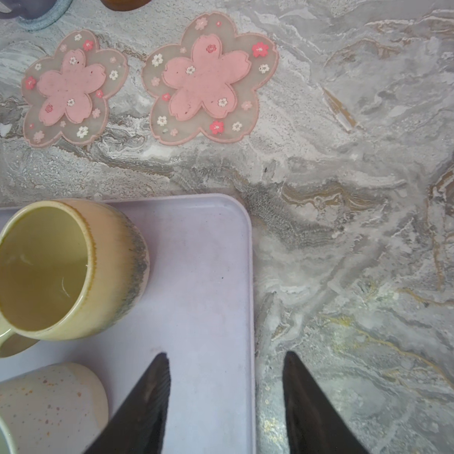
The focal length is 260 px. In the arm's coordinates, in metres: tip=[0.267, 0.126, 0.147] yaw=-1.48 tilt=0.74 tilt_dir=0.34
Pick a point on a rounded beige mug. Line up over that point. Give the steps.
Rounded beige mug: at (69, 265)
Going straight down, the gripper lands at: (254, 323)
Gap right in the image ≈ -0.164 m
Gap up in the image ≈ 0.046 m
Image right, in the arm's axes = (cos(yaw), sin(yaw)) = (cos(-1.48), sin(-1.48)) = (0.091, -0.996)
Image up, in the arm's axes = (-sin(yaw), cos(yaw)) = (0.996, 0.091)
Move = gap right · image right + gap up · image up = -0.164 · (0.091, -0.996) + 0.046 · (0.996, 0.091) = (0.031, 0.168) m
Target = tip + move = (0.267, 0.126) + (0.031, 0.168) = (0.298, 0.294) m
Distance to move = √(0.031² + 0.168²) = 0.171 m
Already lined up (within 0.02 m)? 0.171 ≥ 0.02, so no
